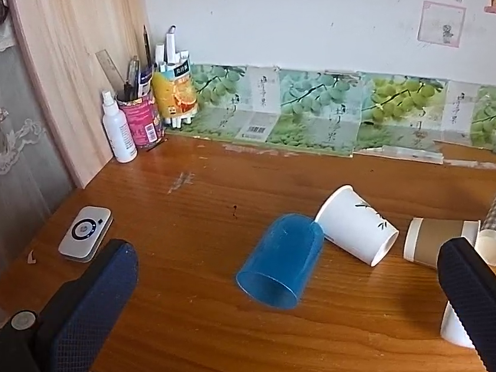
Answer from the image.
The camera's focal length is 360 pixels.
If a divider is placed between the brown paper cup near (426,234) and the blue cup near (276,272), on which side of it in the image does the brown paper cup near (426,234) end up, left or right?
right

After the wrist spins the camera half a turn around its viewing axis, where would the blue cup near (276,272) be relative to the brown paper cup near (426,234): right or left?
right

